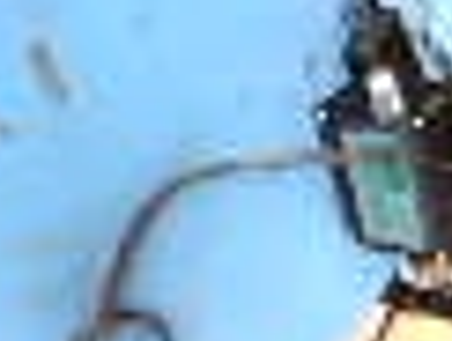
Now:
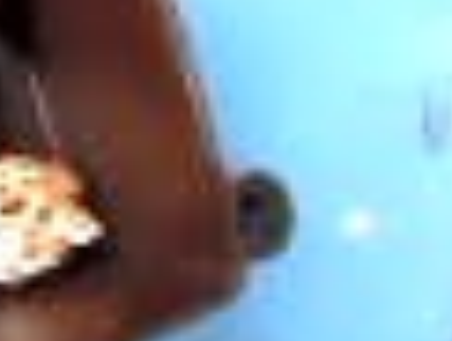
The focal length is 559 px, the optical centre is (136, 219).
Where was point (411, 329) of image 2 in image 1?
out of view
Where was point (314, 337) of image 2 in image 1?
out of view
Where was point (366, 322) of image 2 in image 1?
out of view
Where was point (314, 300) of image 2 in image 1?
out of view
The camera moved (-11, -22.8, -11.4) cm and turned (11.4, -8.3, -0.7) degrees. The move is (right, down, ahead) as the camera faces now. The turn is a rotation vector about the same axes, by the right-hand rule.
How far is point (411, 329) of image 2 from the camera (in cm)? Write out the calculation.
Match in image 1: out of view, so can't triangulate
Depth ≈ 51.7 cm
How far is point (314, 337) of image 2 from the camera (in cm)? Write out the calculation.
Match in image 1: out of view, so can't triangulate
Depth ≈ 47.1 cm
